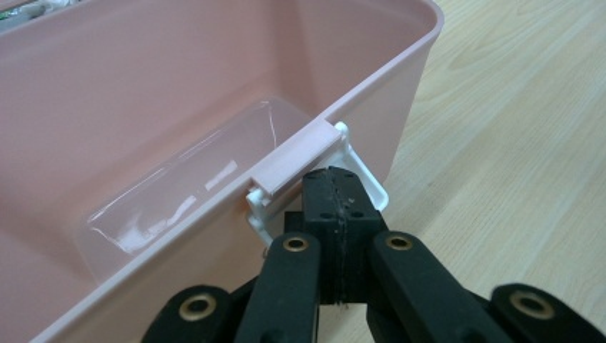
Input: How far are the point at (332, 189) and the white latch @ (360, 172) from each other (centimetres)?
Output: 1.7
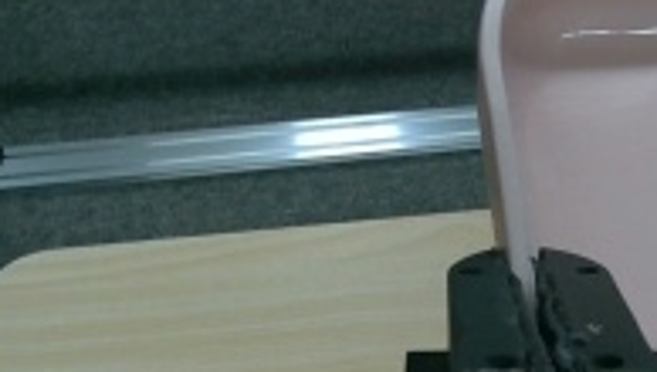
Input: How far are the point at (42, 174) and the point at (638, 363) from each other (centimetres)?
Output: 118.3
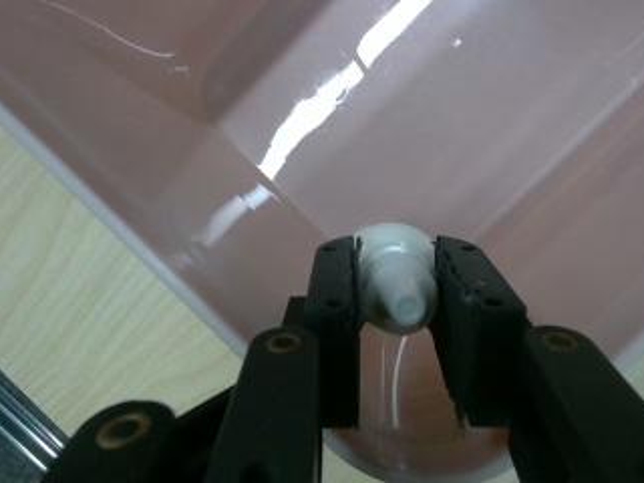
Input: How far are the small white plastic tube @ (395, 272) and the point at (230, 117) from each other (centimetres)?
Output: 14.0
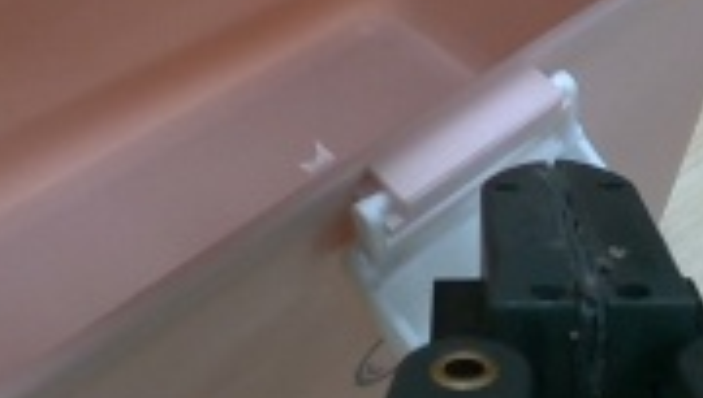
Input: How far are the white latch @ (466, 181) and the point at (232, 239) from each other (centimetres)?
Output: 3.2
